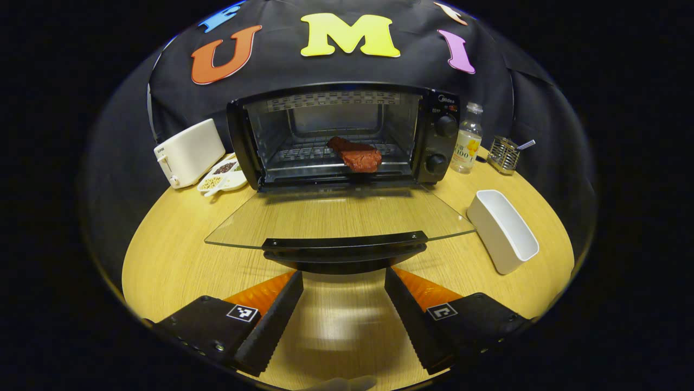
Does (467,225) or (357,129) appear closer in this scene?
(467,225)

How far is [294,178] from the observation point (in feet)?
0.858

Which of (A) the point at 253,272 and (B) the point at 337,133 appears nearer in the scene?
(A) the point at 253,272

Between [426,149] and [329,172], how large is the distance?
0.505ft

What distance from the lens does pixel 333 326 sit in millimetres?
122

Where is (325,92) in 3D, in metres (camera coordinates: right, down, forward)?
(-0.025, -0.145, 0.169)

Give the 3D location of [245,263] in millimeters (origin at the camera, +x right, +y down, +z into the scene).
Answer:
(-126, 91, 178)

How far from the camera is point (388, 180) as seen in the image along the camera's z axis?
0.851 feet

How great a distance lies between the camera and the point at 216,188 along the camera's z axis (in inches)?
11.36

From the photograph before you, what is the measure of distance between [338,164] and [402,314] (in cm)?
24.8

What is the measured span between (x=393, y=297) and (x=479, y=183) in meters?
0.337

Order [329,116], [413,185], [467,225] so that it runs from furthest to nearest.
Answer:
[329,116] → [413,185] → [467,225]

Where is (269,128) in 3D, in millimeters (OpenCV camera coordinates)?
(-136, -142, 263)

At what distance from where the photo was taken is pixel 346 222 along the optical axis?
0.233 metres

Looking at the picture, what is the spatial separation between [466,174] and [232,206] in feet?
1.612

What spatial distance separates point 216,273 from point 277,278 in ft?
0.411

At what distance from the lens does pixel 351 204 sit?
26.2 cm

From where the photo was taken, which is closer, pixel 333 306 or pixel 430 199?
pixel 333 306

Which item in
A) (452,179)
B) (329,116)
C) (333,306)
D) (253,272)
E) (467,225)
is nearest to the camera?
(333,306)

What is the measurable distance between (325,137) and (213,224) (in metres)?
0.325

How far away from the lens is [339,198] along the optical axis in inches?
10.79

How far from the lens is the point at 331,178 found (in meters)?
0.260

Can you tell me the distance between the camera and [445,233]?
0.205 metres
